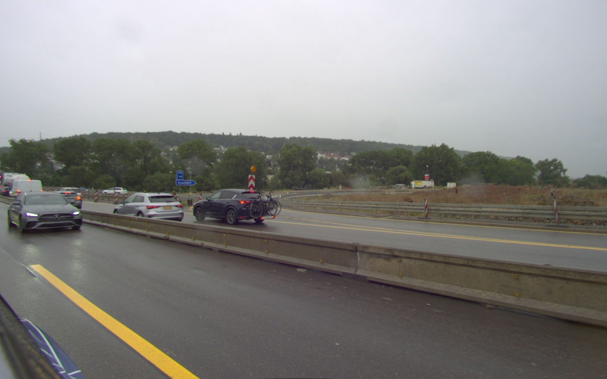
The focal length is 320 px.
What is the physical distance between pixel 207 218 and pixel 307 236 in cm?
680

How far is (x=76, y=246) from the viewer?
8.89 m

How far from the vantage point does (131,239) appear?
10.2 meters

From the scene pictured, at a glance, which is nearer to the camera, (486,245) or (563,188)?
(486,245)

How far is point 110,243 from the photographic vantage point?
940 centimetres

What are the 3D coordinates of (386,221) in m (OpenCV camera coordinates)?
(4.65, 1.71, 16.75)

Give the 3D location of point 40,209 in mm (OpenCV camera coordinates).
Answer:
(-10141, 790, 12383)

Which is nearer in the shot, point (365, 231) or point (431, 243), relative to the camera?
point (431, 243)

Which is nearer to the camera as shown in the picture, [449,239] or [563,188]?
[449,239]

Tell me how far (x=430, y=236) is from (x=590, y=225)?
27.8 ft

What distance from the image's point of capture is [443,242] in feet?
30.8

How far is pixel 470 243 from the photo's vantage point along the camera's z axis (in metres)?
9.13

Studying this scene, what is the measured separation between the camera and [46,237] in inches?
412

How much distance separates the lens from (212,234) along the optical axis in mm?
8120

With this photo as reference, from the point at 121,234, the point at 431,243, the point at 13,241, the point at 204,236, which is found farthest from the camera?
the point at 121,234

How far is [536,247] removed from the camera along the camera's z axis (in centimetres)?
839

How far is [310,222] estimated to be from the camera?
16030mm

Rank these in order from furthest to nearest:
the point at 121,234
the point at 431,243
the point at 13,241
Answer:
the point at 121,234 → the point at 13,241 → the point at 431,243

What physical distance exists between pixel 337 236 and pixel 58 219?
11141mm

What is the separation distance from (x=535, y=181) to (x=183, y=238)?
2052 cm

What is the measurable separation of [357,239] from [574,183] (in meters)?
15.9

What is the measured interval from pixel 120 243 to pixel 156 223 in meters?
1.19

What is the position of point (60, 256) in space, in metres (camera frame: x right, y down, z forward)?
(-5.65, 1.57, 7.49)
